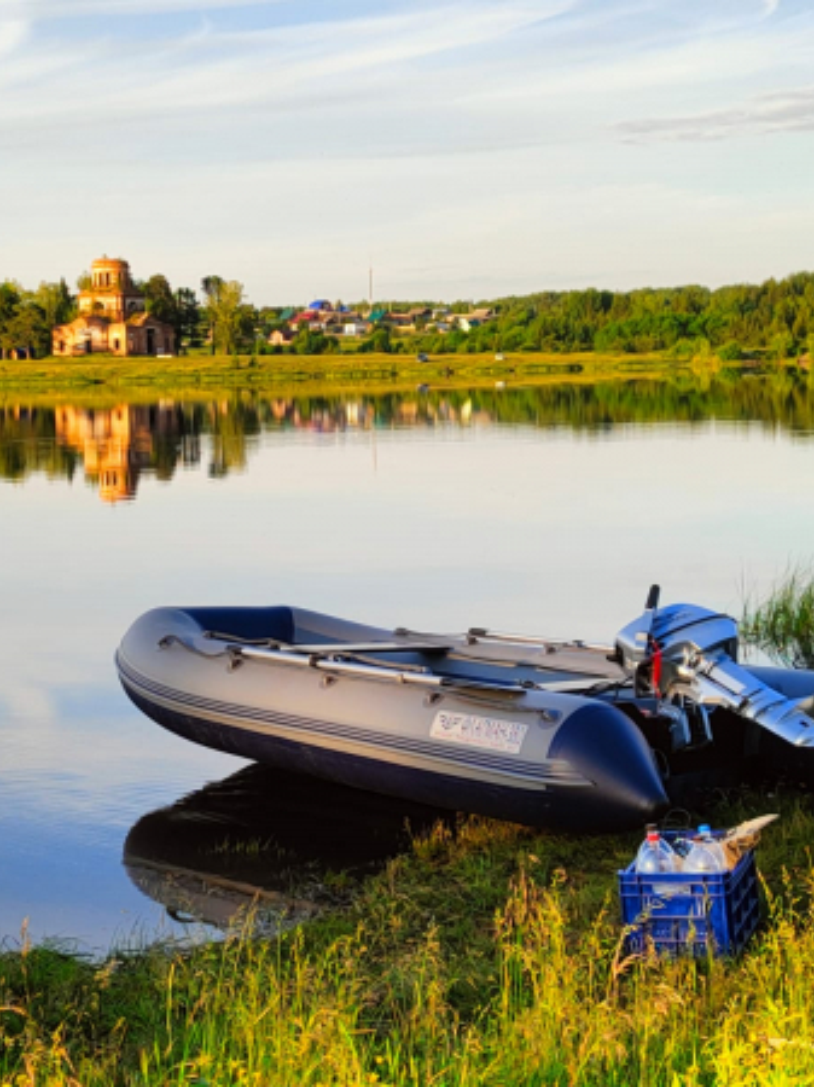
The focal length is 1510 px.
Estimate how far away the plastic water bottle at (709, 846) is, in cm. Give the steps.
Edges: (705, 824), (705, 873)
Physical span ≈ 18.7 cm
Span in pixels = 873 − 824 = 49 px
Depth = focal length × physical span / span in pixels = 1510 × 18.7 / 49 = 576.3 cm
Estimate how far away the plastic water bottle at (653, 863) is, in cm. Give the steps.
Edges: (649, 826), (669, 892)
Physical span ≈ 27.4 cm
Span in pixels = √((669 − 649)² + (892 − 826)²) = 69 px
Depth = focal length × physical span / span in pixels = 1510 × 27.4 / 69 = 599.6 cm
